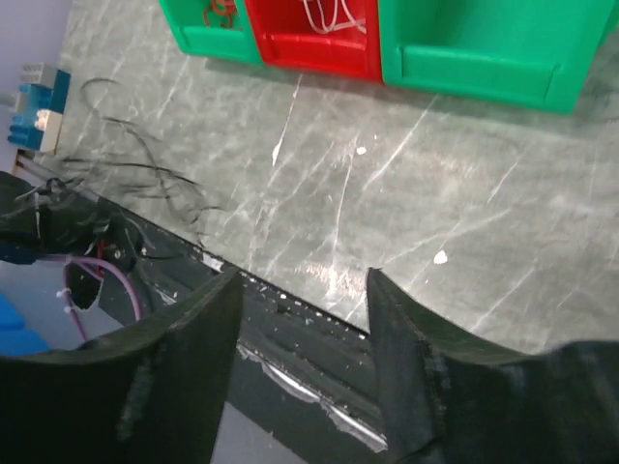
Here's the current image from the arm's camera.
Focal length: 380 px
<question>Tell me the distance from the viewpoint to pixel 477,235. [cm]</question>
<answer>26 centimeters</answer>
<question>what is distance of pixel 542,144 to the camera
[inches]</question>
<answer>10 inches</answer>
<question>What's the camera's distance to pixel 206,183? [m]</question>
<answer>0.40 meters</answer>
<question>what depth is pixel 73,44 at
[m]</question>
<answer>0.59 meters</answer>
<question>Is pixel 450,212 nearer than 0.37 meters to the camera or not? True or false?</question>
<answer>true</answer>
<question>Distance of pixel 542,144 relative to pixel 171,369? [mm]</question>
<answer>254 millimeters</answer>
